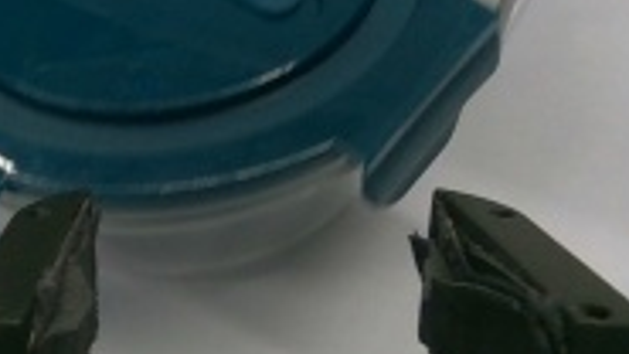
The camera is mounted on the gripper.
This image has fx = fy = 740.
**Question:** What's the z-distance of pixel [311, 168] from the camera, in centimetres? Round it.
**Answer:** 15

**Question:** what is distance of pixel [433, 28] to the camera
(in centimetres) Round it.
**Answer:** 16

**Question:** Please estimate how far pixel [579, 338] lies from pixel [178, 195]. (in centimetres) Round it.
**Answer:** 8

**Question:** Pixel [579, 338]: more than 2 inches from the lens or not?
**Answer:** Yes

